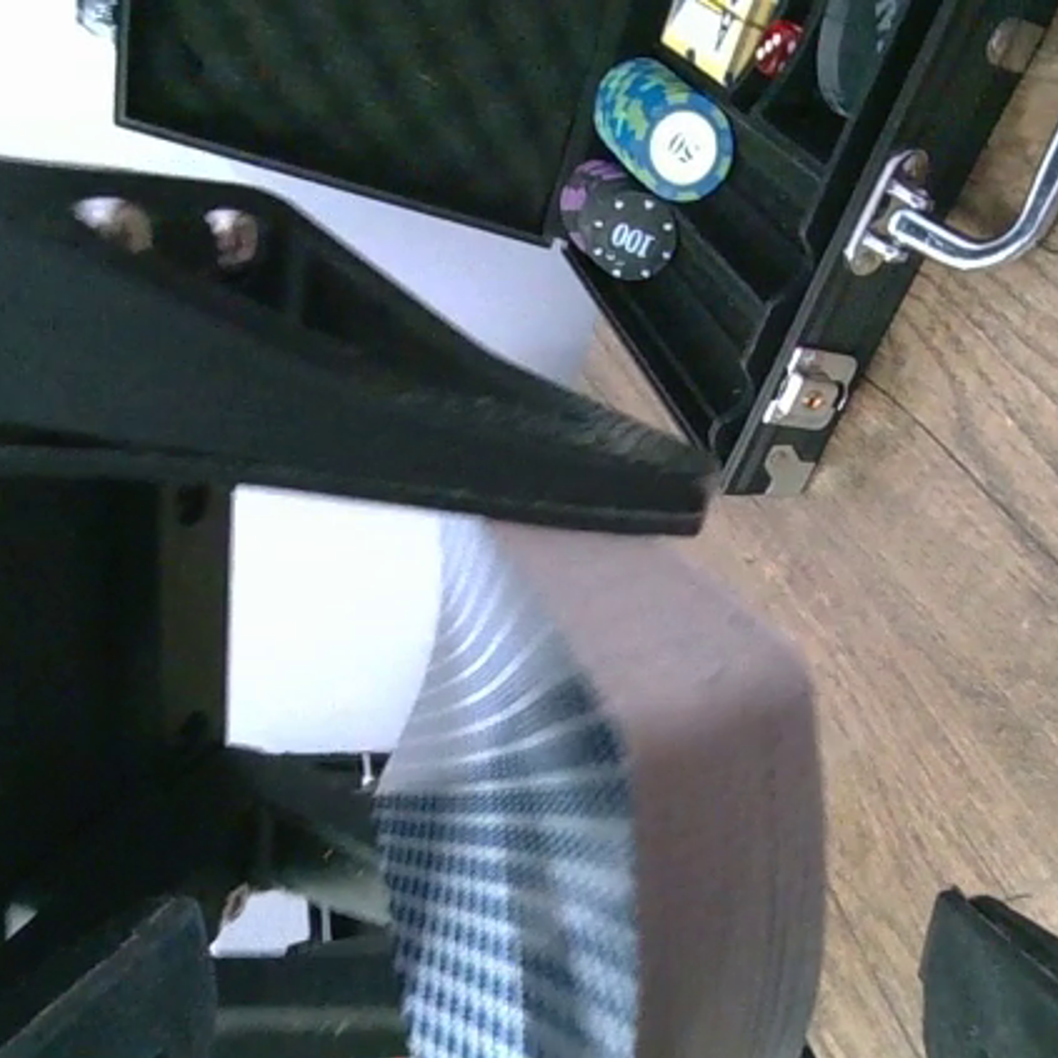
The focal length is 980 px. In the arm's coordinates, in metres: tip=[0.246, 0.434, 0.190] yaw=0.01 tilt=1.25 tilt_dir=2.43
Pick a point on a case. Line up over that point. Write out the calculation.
Case: at (436, 106)
Going straight down, the gripper lands at: (566, 952)
Error right in the image ≈ -0.277 m
Error up in the image ≈ 0.337 m
Image right, in the arm's axes = (cos(yaw), sin(yaw)) = (cos(0.01), sin(0.01)) = (1.000, 0.010)
Image up, in the arm's axes = (-sin(yaw), cos(yaw)) = (-0.010, 1.000)
Move = error right × image right + error up × image up = -0.277 × (1.000, 0.010) + 0.337 × (-0.010, 1.000) = (-0.280, 0.334) m
Goal = tip + move = (0.246, 0.434) + (-0.280, 0.334) = (-0.034, 0.768) m
Distance to move = √((-0.280)² + 0.334²) = 0.436 m
Lined up before the move (within 0.02 m)? 0.436 ≥ 0.02, so no
